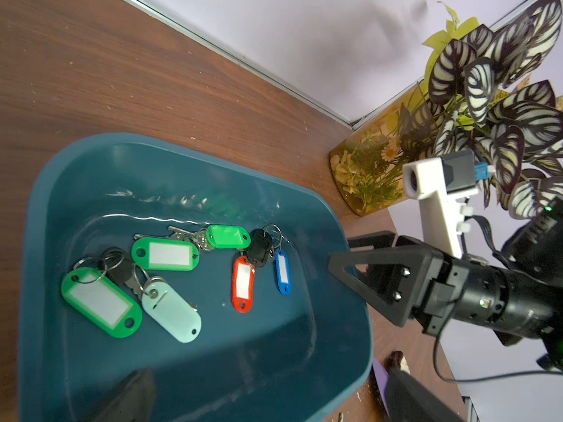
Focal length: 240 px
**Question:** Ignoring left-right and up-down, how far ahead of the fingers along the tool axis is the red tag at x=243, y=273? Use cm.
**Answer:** About 13 cm along the axis.

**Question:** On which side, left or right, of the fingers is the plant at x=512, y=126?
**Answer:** For the plant at x=512, y=126, it's right.

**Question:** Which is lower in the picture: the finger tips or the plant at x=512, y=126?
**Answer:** The finger tips are lower in the picture.

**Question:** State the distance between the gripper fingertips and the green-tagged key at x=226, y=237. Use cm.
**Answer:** Something like 14 cm.

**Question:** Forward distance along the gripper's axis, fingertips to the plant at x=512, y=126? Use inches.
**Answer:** The plant at x=512, y=126 is 9 in ahead.

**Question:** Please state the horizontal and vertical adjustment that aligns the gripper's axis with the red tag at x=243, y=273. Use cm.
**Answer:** The in-plane displacement from the gripper axis to the red tag at x=243, y=273 amounts to 2 cm to the left and 4 cm down.

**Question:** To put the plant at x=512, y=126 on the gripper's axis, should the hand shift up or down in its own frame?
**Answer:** In the end effector's frame, the vertical direction toward the plant at x=512, y=126 is up.

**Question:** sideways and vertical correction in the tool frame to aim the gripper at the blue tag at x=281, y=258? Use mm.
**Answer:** The sideways and vertical offset from the gripper's axis to the blue tag at x=281, y=258 is 19 mm to the right and 54 mm down.

